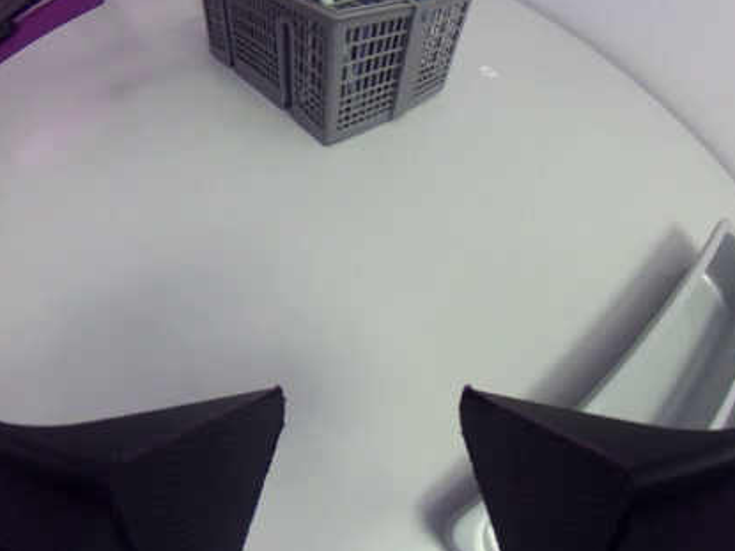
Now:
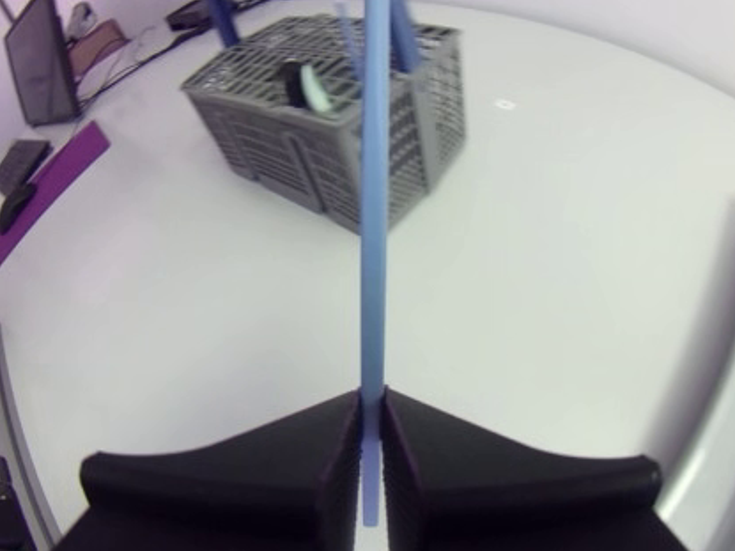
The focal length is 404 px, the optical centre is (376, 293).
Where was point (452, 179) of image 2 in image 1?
[416, 116]
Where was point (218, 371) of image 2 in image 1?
[139, 225]
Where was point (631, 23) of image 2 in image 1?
[636, 53]
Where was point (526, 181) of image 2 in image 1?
[486, 140]
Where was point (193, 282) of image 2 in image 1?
[141, 140]
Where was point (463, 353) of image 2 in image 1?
[380, 266]
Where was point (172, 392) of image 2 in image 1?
[88, 238]
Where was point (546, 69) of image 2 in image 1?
[539, 60]
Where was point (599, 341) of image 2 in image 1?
[513, 296]
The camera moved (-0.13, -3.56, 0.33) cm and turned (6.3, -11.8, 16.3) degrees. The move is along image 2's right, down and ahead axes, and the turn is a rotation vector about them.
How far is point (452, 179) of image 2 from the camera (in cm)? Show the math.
Match in image 1: (416, 116)
Lens distortion: too large to triangulate
Estimated depth ≈ 33.6 cm
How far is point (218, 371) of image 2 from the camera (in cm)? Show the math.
Match in image 1: (139, 225)
Lens distortion: too large to triangulate
Estimated depth ≈ 28.6 cm
